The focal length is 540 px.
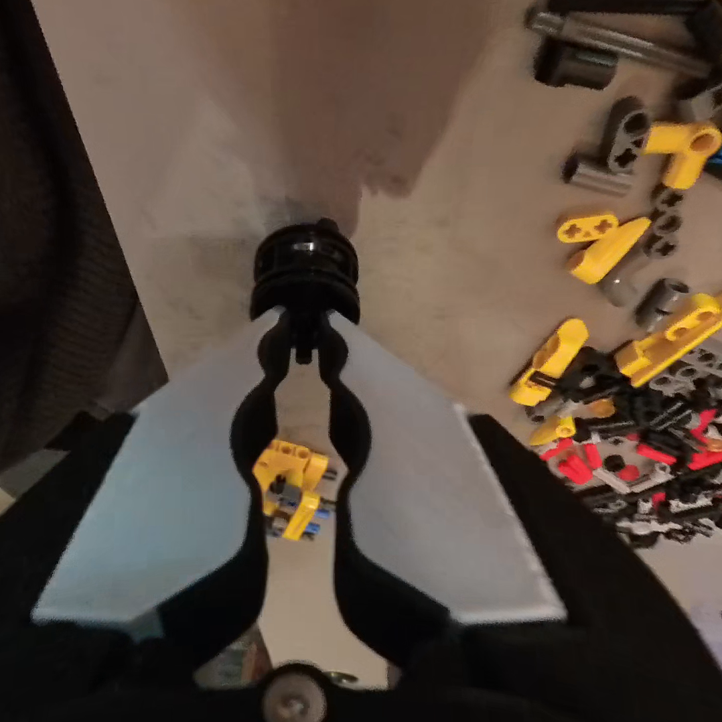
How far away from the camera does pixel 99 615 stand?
0.061m

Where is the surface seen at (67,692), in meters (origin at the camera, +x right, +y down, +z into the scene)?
(-0.031, 0.035, 0.053)

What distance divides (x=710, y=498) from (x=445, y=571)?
0.747 ft

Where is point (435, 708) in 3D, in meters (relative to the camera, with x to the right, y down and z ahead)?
(0.007, 0.034, 0.053)

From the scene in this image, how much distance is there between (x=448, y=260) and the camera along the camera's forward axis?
6.82 inches

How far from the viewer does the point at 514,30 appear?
0.421 ft

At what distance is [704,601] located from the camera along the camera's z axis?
1.095 ft

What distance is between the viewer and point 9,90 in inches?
7.35

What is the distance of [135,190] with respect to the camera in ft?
0.518

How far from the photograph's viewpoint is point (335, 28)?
12.8cm

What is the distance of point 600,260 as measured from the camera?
16.4 cm

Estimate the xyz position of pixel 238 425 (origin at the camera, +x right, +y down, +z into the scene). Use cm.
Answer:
(-2.2, 1.1, 9.2)

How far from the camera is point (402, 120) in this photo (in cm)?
14.3
